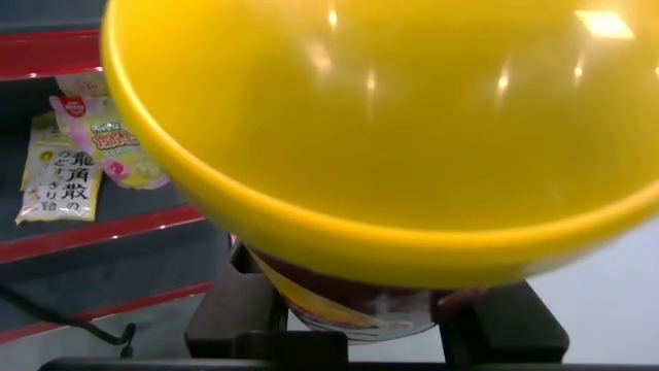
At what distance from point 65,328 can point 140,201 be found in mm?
609

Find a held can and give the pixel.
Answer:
(391, 134)

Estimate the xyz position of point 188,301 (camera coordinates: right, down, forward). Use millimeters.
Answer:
(-462, 384, 1112)

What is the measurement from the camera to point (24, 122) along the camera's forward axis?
2.409ft

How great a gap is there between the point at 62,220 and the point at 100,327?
553mm

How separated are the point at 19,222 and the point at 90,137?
227 millimetres

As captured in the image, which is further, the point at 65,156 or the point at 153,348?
the point at 153,348

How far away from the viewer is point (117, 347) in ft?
3.25

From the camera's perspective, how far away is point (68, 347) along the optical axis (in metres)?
0.96

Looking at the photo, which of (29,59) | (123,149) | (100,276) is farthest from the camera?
(100,276)

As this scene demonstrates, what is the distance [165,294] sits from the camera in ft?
3.27

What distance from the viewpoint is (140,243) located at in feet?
3.36

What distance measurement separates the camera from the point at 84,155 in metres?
0.70

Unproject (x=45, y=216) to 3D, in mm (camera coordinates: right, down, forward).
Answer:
(-539, 60, 638)

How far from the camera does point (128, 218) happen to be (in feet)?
2.23

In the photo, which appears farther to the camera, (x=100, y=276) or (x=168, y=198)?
(x=100, y=276)

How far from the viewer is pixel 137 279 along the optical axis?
1.00 metres

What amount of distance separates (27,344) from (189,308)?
427 mm
